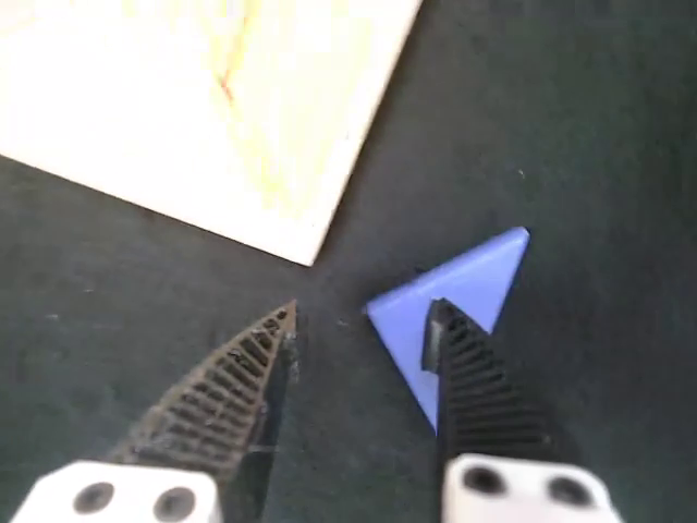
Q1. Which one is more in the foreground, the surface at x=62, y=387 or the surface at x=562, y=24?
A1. Pretty sure it's the surface at x=562, y=24.

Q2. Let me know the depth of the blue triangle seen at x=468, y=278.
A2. Its depth is about 13.6 centimeters.

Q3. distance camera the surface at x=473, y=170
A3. Approximately 13.4 centimeters.

